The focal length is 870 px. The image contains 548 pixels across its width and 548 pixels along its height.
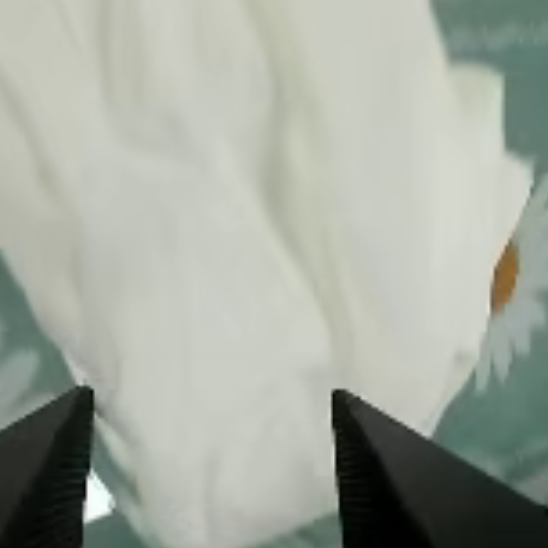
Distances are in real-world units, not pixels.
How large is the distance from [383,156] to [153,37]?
0.411 feet

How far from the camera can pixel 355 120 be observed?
350 mm

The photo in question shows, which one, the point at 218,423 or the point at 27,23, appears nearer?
the point at 27,23

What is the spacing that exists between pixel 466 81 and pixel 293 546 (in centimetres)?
22.2

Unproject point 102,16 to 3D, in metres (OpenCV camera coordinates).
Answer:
(-0.053, -0.079, 0.265)

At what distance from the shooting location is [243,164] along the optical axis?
0.321 metres

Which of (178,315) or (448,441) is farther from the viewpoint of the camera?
(448,441)

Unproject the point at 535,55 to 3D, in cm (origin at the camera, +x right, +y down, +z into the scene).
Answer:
(12.0, -10.0, 40.7)

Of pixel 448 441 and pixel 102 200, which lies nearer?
pixel 102 200

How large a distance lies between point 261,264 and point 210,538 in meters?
0.120

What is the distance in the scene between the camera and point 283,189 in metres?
0.337

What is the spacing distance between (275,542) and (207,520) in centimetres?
4.5

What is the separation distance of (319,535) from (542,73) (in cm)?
24.1

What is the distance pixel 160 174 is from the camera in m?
0.299

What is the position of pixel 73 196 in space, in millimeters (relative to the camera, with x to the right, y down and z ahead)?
(-66, -25, 282)

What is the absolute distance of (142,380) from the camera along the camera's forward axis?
0.319 m

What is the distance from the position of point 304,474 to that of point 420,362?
8.2 cm

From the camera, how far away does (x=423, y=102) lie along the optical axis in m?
0.372

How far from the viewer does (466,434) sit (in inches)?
18.40

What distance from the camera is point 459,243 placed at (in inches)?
16.35

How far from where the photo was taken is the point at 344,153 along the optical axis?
35.2cm
